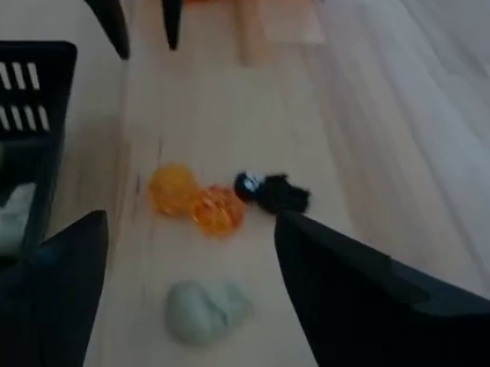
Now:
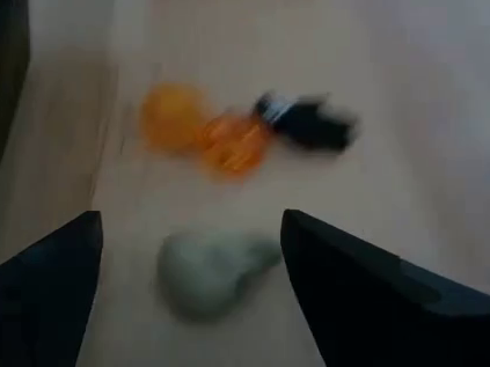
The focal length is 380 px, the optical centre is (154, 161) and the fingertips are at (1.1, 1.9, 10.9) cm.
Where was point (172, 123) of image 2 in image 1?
[173, 193]
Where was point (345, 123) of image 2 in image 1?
[306, 191]
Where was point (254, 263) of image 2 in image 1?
[234, 305]
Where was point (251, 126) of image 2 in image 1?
[232, 196]
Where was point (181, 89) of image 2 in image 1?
[179, 168]
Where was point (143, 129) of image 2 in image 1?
[151, 198]
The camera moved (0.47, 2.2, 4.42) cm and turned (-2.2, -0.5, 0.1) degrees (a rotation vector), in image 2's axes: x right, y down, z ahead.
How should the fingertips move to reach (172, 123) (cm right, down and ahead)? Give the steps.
In image 1: (173, 193)
Lens distortion: small
With the camera's turn undone = (173, 193) rotated by (2.2, 0.5, -0.1) degrees = (176, 178)
Parallax in y = 178 - 123 = 55 px
Pixels from centre = 178 - 161 = 17 px
Depth = (focal length · move down - pixels from centre · move ahead) / parallax = (380 · 2.2 - 17 · 4.42) / 55 = (836 - 75.14) / 55 = 760.86 / 55 = 13.8 cm
Right of the camera = (x - centre x) · depth / focal length = (172 - 154) · 13.8 / 380 = 0.7 cm
Down from the camera = (y - centre y) · depth / focal length = (123 - 161) · 13.8 / 380 = -1.4 cm
Offset = (right, down, depth) - fingertips = (0.7, -1.4, 13.8) - (1.1, 1.9, 10.9) = (-0.4, -3.3, 2.9) cm
Between the fingers? no
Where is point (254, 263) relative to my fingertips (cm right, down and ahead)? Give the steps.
In image 1: (234, 305)
Lens distortion: small
With the camera's turn undone = (234, 305) rotated by (2.2, 0.5, -0.1) degrees = (237, 289)
Parallax in y = 289 - 263 = 26 px
Pixels from centre = 289 - 161 = 128 px
Depth = (focal length · move down - pixels from centre · move ahead) / parallax = (380 · 2.2 - 128 · 4.42) / 26 = (836 - 565.76) / 26 = 270.24 / 26 = 10.4 cm
Right of the camera = (x - centre x) · depth / focal length = (254 - 154) · 10.4 / 380 = 2.7 cm
Down from the camera = (y - centre y) · depth / focal length = (263 - 161) · 10.4 / 380 = 2.8 cm
Offset = (right, down, depth) - fingertips = (2.7, 2.8, 10.4) - (1.1, 1.9, 10.9) = (1.6, 0.9, -0.5) cm
Between the fingers? yes
